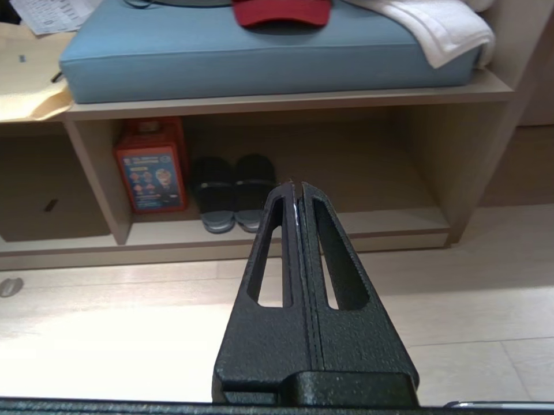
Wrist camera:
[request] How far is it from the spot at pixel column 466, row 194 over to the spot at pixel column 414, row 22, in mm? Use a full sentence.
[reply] The straight-line distance between the spot at pixel column 466, row 194 and the spot at pixel column 414, row 22 is 403 millimetres.
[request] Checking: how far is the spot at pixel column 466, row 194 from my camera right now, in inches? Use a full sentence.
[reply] Seen from the camera, the spot at pixel column 466, row 194 lies at a depth of 33.3 inches.
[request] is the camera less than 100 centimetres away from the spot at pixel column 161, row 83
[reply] yes
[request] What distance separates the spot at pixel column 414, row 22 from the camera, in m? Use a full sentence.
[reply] Seen from the camera, the spot at pixel column 414, row 22 lies at a depth of 0.629 metres.
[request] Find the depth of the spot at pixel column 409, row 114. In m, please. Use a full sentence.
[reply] The spot at pixel column 409, row 114 has a depth from the camera of 1.116 metres.
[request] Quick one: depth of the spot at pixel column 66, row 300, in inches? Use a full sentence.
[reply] Looking through the camera, the spot at pixel column 66, row 300 is about 33.3 inches away.
